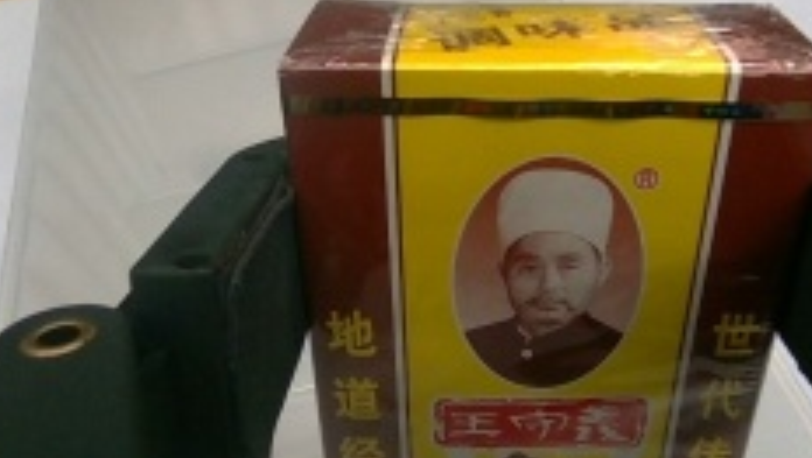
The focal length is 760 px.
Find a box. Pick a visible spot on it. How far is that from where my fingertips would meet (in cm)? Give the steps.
Where the fingertips would meet: at (530, 197), depth ≈ 11.4 cm
Box: at (554, 155), depth ≈ 8.0 cm
Ahead = object depth - fingertip depth = 8.0 - 11.4 = -3.4 cm
Right of the fingertips ≈ 0.0 cm
Down from the fingertips ≈ -0.7 cm
Distance = sqrt(ahead^2 + right^2 + down^2) = sqrt((-3.4)^2 + 0.0^2 + (-0.7)^2) = 3.5 cm
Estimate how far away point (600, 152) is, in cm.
8.0
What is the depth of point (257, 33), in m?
0.26
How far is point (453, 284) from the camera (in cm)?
8.6
